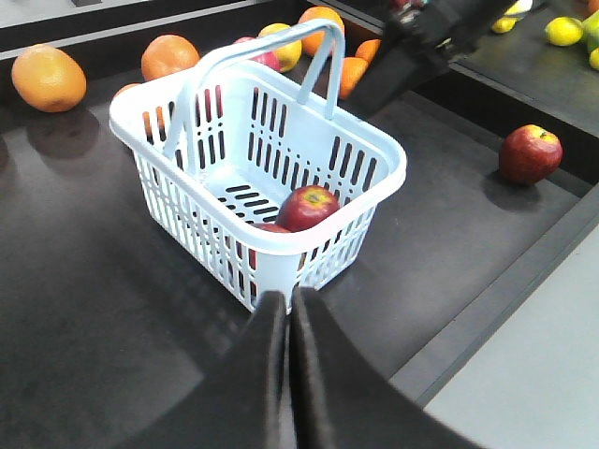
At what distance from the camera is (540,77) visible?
929mm

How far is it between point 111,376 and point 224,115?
1.044 ft

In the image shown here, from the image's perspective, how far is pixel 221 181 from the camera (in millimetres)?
609

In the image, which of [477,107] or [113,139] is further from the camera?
[477,107]

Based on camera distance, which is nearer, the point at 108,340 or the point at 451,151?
the point at 108,340

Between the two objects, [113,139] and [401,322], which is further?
[113,139]

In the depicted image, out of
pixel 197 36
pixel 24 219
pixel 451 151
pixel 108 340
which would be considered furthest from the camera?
pixel 197 36

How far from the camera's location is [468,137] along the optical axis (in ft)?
2.449

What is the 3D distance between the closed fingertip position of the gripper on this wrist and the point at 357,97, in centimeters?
25.4

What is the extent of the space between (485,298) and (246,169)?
334mm

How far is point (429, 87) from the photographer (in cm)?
81.7

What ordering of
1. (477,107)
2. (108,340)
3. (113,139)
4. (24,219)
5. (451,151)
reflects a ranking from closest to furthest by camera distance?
(108,340) < (24,219) < (113,139) < (451,151) < (477,107)

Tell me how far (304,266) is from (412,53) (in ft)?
0.649

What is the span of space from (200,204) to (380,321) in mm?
228

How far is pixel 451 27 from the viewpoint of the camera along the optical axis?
31.2 cm

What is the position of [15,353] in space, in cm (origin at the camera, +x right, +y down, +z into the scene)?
(-24.7, 13.3, 41.5)

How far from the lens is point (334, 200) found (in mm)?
499

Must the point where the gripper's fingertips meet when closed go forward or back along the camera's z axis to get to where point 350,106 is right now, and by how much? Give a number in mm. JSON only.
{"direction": "forward", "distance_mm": 230}

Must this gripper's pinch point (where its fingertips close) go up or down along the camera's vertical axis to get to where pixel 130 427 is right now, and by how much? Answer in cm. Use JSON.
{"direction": "down", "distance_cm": 15.1}

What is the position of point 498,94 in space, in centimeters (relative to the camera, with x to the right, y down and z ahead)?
(32.7, -17.3, 73.2)

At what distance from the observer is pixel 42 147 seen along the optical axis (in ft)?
2.091

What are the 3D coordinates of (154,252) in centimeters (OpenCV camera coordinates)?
(-15.2, 5.3, 51.6)

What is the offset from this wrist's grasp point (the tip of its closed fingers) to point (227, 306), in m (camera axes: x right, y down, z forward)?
(-0.064, 0.074, 0.350)

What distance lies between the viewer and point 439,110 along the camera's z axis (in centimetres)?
80.1

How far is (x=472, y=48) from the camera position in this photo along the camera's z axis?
0.350 m

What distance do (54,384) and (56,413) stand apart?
2.6cm

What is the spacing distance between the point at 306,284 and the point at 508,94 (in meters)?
0.491
